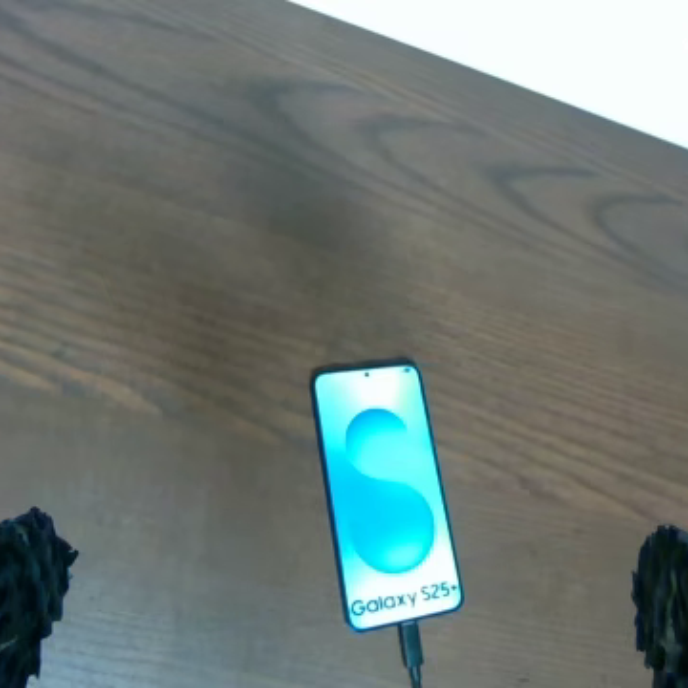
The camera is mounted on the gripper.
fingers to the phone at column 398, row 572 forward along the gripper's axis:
8.1 in
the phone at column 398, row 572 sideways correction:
1.1 in to the right
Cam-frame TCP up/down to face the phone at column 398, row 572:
down
